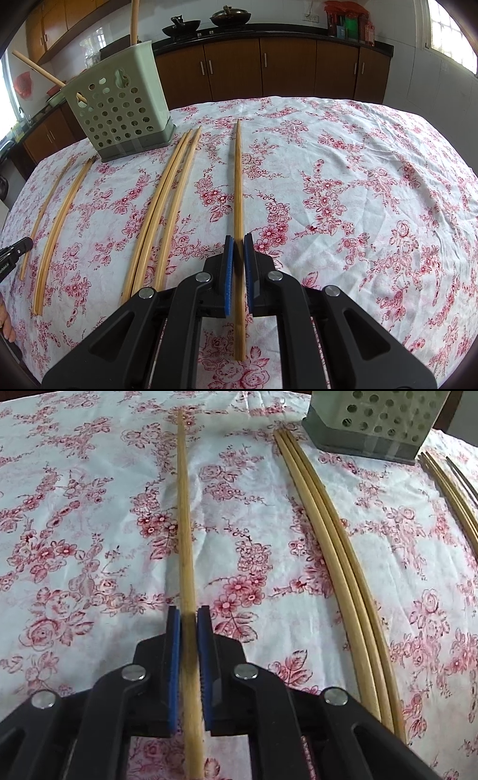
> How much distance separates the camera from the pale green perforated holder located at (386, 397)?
186 mm.
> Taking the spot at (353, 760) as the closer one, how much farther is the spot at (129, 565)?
89 mm.
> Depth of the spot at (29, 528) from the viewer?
140 mm.
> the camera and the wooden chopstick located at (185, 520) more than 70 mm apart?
Yep.
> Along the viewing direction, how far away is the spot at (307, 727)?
73 mm.
